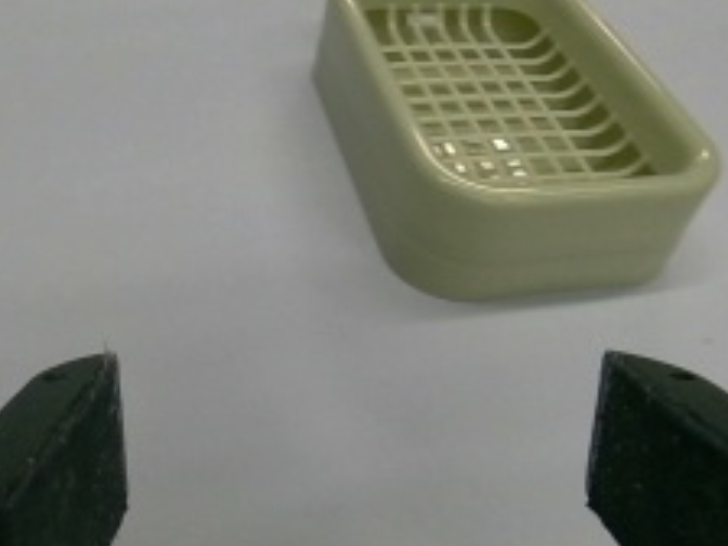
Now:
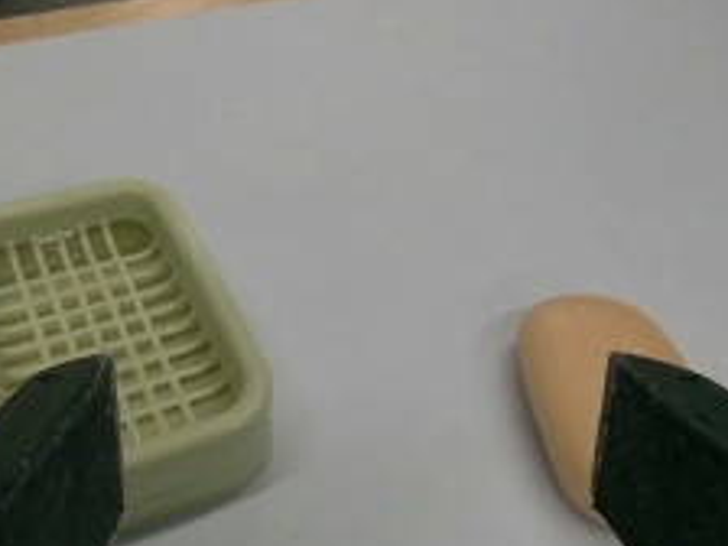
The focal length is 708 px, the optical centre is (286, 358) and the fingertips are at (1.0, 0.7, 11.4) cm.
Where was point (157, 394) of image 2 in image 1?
[561, 162]
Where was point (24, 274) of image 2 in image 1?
[404, 41]
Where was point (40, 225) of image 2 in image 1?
out of view
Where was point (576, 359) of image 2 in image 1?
out of view
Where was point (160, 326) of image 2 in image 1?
[557, 109]
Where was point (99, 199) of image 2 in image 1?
out of view
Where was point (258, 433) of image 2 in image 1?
[679, 215]
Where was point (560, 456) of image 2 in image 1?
out of view
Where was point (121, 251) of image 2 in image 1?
[502, 39]
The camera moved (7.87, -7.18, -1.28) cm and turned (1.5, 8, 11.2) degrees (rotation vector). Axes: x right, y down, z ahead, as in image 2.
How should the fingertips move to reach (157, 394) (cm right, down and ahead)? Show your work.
Same point in image 1: (561, 162)
Lens distortion: small
With the camera's turn undone = (561, 162) rotated by (-1.5, -8, -11.2) degrees = (413, 151)
Shift in x = 413 − 157 = 256 px
Pixels from centre = 413 − 286 = 127 px
Depth = (focal length × move right − pixels from centre × move ahead) ÷ shift = (708 × 7.87 − 127 × (-1.28)) ÷ 256 = (5571.96 − (-162.56)) ÷ 256 = 5734.52 ÷ 256 = 22.4 cm
Right of the camera = (x − centre x) × depth ÷ focal length = (157 − 286) × 22.4 ÷ 708 = -4.1 cm
Down from the camera = (y − centre y) × depth ÷ focal length = (394 − 358) × 22.4 ÷ 708 = 1.1 cm
Offset = (right, down, depth) − fingertips = (-4.1, 1.1, 22.4) − (1.0, 0.7, 11.4) = (-5.1, 0.4, 11.0) cm
If I closed now, would that point be between the fingertips? no
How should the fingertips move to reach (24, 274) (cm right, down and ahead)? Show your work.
Same point in image 1: (404, 41)
Lens distortion: small
With the camera's turn undone = (404, 41) rotated by (-1.5, -8, -11.2) degrees = (243, 58)
Shift in x = 243 − 24 = 219 px
Pixels from centre = 243 − 286 = -43 px
Depth = (focal length × move right − pixels from centre × move ahead) ÷ shift = (708 × 7.87 − (-43) × (-1.28)) ÷ 219 = (5571.96 − 55.04) ÷ 219 = 5516.92 ÷ 219 = 25.2 cm
Right of the camera = (x − centre x) × depth ÷ focal length = (24 − 286) × 25.2 ÷ 708 = -9.3 cm
Down from the camera = (y − centre y) × depth ÷ focal length = (274 − 358) × 25.2 ÷ 708 = -3.0 cm
Offset = (right, down, depth) − fingertips = (-9.3, -3.0, 25.2) − (1.0, 0.7, 11.4) = (-10.3, -3.7, 13.8) cm
If I closed now, would that point be between the fingertips? no
